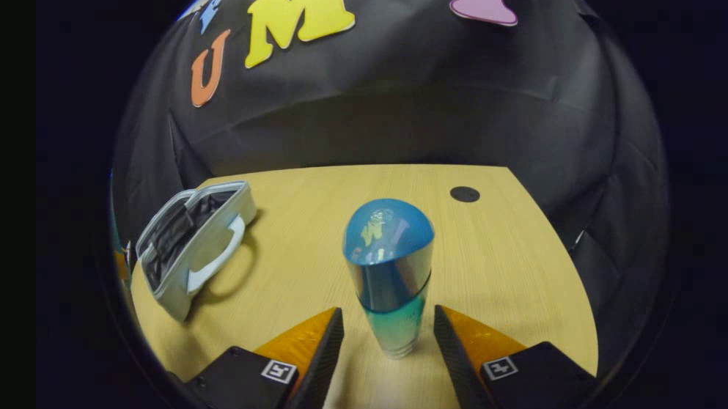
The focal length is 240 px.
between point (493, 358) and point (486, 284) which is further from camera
Point (486, 284)
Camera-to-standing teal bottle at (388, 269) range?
0.081 m
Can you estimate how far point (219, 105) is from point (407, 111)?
0.589 m
